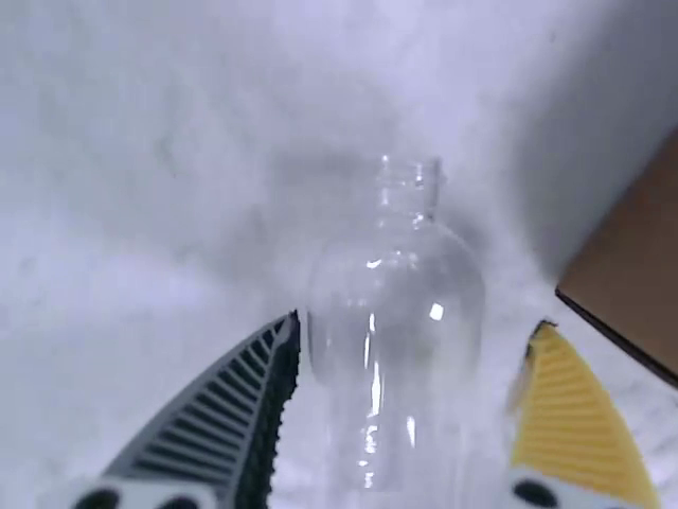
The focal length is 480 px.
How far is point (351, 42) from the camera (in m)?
0.115
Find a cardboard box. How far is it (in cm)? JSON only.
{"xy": [620, 283], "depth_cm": 11.6}
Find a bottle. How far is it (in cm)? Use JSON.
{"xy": [396, 294], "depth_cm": 12.6}
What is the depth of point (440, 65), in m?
0.118
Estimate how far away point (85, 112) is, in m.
0.116
